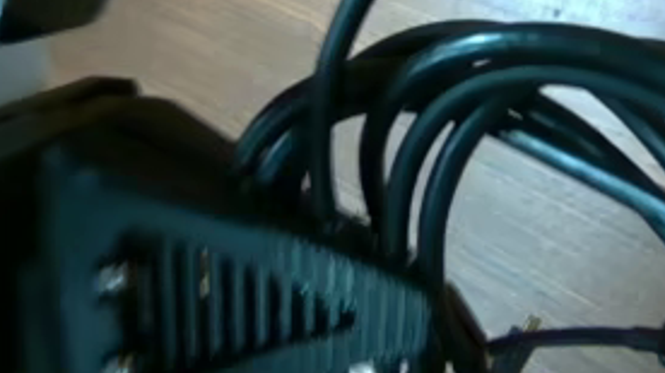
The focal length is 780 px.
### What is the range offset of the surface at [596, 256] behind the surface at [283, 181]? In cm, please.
15.3 cm

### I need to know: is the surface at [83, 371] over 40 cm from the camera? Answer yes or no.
no

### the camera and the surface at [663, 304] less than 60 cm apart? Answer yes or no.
yes

